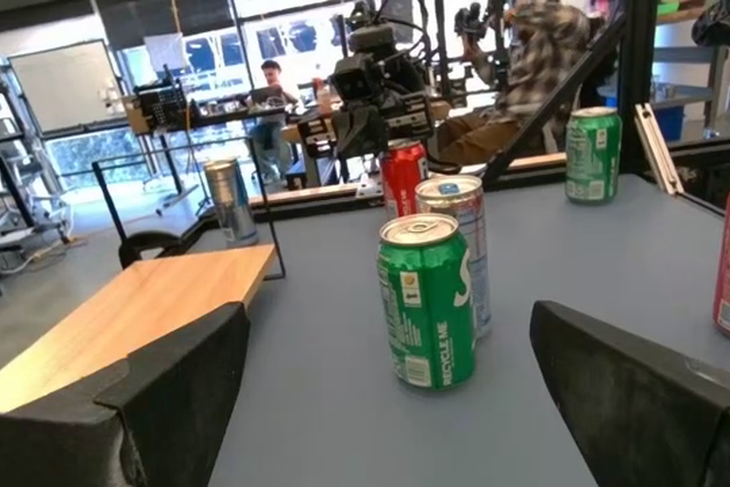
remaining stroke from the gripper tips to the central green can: 17 centimetres.
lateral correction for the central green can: Right.
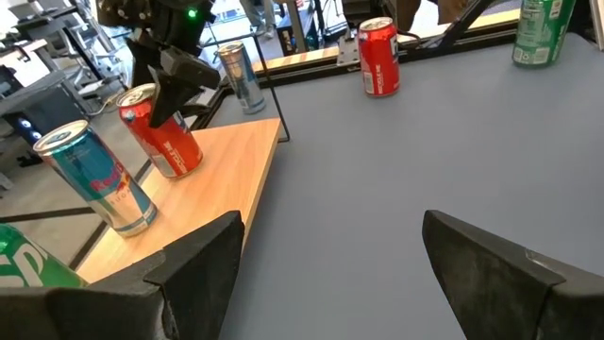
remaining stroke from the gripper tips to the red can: 29 centimetres.
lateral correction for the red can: Left.
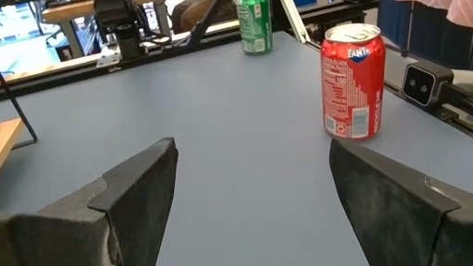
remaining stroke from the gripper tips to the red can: 21 centimetres.
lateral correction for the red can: Right.
